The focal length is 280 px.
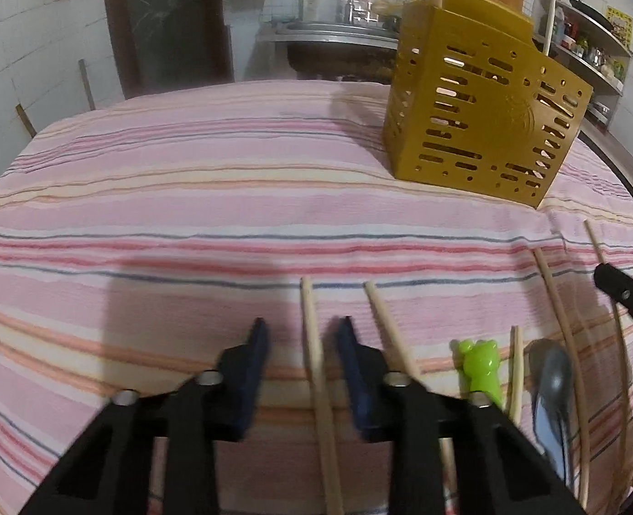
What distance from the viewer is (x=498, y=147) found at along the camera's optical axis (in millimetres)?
166

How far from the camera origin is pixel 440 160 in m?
0.184

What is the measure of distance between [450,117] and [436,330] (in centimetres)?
13.4

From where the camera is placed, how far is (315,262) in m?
0.144

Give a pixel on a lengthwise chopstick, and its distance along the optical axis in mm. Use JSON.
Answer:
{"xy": [318, 378], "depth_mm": 110}

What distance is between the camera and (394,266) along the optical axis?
0.146 m

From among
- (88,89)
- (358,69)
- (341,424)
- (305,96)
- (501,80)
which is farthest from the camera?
(88,89)

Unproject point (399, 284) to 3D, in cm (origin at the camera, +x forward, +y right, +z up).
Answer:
(13.9, 4.2, -1.4)

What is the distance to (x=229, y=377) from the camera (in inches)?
3.08

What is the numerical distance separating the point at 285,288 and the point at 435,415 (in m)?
0.091

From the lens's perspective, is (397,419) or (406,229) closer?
(397,419)

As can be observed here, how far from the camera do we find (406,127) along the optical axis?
17.1cm

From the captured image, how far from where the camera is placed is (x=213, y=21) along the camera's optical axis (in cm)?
93.6

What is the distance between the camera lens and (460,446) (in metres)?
0.058

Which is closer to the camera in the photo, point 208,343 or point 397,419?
point 397,419

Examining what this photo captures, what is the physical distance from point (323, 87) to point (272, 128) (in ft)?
0.412

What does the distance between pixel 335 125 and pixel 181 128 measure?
5.69 inches

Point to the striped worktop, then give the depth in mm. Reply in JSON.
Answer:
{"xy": [193, 204], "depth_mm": 164}

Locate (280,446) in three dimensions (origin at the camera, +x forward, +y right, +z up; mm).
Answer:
(91, -13, -73)
